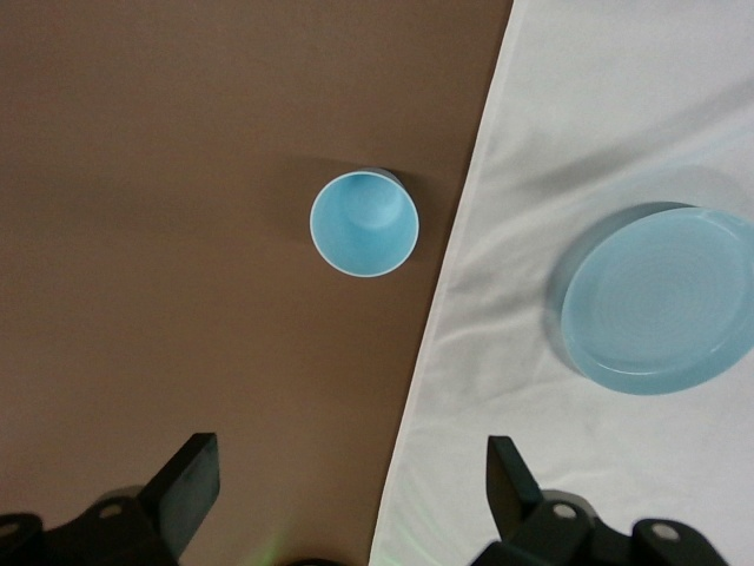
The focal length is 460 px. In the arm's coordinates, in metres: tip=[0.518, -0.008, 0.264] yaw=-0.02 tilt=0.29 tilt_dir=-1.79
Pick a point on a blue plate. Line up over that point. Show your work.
Blue plate: at (659, 301)
Going straight down, the gripper lands at: (382, 267)
Gap right in the picture ≈ 0.254 m
Gap up in the picture ≈ -0.052 m
Picture right, in the arm's axes = (cos(yaw), sin(yaw)) = (cos(-0.02), sin(-0.02)) = (1.000, -0.020)
Picture up, in the arm's axes = (-sin(yaw), cos(yaw)) = (0.020, 1.000)
Move = gap right · picture right + gap up · picture up = 0.254 · (1.000, -0.020) + (-0.052) · (0.020, 1.000) = (0.253, -0.057) m
Target = tip + move = (0.518, -0.008) + (0.253, -0.057) = (0.771, -0.065) m
Length of the move = √(0.253² + (-0.057)²) = 0.259 m
Lined up to begin with (within 0.02 m)? 0.259 ≥ 0.02, so no
